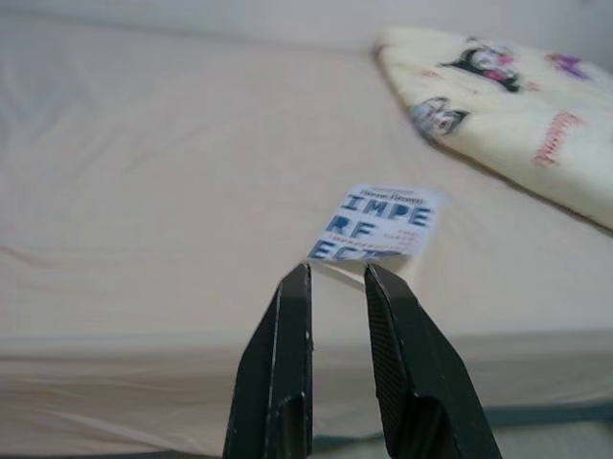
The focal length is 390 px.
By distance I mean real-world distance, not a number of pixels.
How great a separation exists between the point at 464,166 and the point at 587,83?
55.5 cm

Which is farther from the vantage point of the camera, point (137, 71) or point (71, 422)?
point (137, 71)

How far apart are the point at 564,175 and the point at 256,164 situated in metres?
0.535

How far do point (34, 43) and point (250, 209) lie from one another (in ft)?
2.291

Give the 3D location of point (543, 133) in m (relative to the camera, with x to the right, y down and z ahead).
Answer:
(0.428, -0.167, 0.707)

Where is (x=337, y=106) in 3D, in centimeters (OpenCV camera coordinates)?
(6.5, -26.1, 85.9)

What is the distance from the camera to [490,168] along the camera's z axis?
2.453ft

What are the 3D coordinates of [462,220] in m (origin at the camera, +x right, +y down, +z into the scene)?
(0.254, -0.008, 0.643)

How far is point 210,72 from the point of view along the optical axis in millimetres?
885

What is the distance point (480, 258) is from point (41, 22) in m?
1.094

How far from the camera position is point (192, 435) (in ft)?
1.750

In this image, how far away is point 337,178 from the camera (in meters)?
0.676

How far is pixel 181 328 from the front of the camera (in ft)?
1.464

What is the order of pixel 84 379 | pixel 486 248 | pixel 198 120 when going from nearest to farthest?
pixel 84 379 → pixel 486 248 → pixel 198 120

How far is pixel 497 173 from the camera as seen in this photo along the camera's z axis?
2.479 ft

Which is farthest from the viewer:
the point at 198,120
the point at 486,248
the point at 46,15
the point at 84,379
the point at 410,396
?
the point at 46,15

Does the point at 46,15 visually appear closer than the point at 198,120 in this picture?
No

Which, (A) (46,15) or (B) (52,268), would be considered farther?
(A) (46,15)

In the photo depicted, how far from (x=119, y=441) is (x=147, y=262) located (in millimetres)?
253

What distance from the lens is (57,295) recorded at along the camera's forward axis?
45.2 centimetres

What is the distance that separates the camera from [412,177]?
0.710 metres

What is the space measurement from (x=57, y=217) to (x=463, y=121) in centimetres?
69.4

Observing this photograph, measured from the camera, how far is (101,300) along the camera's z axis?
1.493 feet
